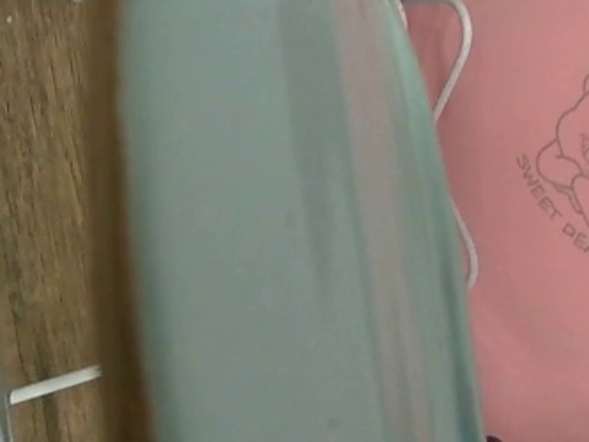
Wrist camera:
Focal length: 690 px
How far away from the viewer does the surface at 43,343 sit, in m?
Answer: About 0.211 meters.
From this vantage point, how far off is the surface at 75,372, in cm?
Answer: About 21.8 centimeters.
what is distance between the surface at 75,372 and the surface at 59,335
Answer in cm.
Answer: About 1.3 centimeters.
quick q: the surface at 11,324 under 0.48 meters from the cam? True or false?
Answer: True.
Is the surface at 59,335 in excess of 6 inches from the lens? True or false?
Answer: True.
